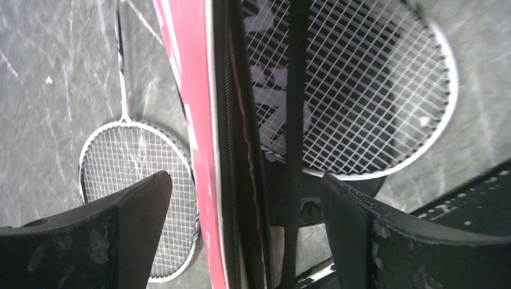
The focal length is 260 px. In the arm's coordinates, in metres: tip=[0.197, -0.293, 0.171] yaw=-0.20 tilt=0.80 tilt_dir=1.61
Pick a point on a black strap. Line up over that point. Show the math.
Black strap: pixel (293, 111)
Going straight down, the gripper lands at: (279, 147)
Offset right in the image: about 0.014 m
Offset up in the image: about 0.041 m
Image right, in the arm's axes = (cos(yaw), sin(yaw)) = (cos(-0.20), sin(-0.20)) = (0.980, -0.199)
Image up, in the arm's axes = (-sin(yaw), cos(yaw)) = (0.199, 0.980)
Move = offset right * image right + offset up * image up = 0.014 * (0.980, -0.199) + 0.041 * (0.199, 0.980) = (0.022, 0.037) m
Target = tip + move = (0.197, -0.293) + (0.022, 0.037) = (0.219, -0.256) m
Length of the move = sqrt(0.022^2 + 0.037^2) = 0.043 m
Lined up to begin with (within 0.02 m)? 0.043 >= 0.02, so no
